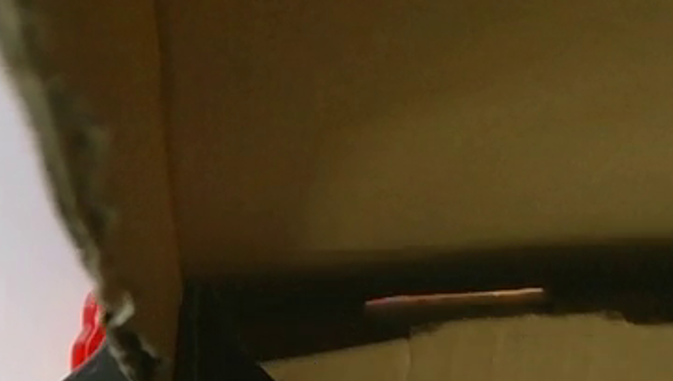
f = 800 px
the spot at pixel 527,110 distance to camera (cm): 17.3
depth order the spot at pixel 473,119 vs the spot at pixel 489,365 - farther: spot at pixel 489,365
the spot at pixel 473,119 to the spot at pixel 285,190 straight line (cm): 4.1
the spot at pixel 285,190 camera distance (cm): 17.8
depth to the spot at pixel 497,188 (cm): 19.9
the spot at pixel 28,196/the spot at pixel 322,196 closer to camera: spot at pixel 322,196
